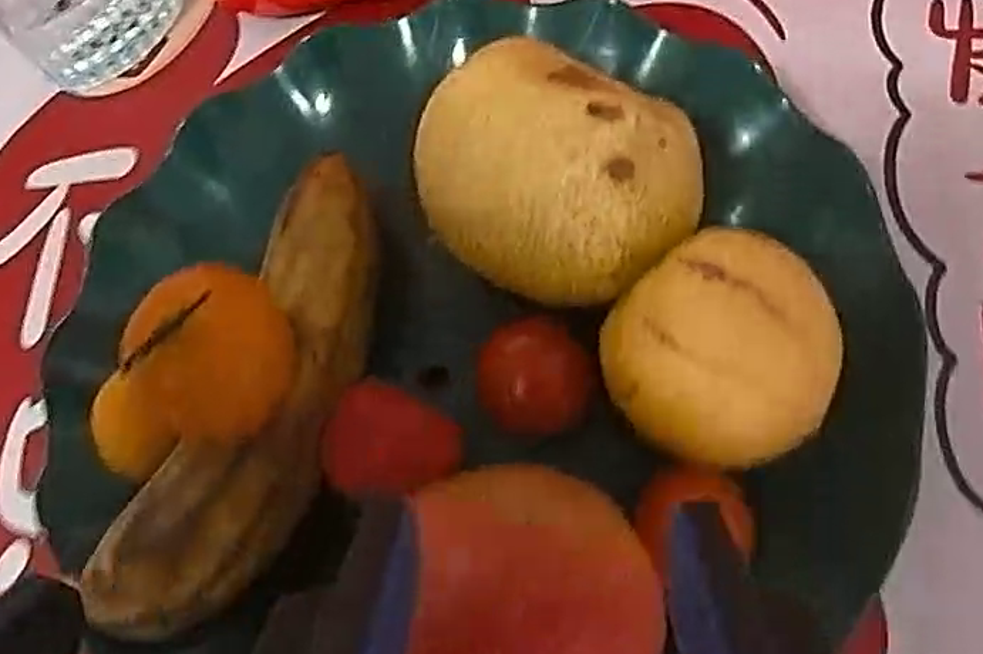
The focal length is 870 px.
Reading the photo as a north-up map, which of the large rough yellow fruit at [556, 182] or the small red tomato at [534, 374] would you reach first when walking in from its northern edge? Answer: the large rough yellow fruit
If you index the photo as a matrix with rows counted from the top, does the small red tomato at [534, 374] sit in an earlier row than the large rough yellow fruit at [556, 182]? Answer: no
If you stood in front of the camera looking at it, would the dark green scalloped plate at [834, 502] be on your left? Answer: yes
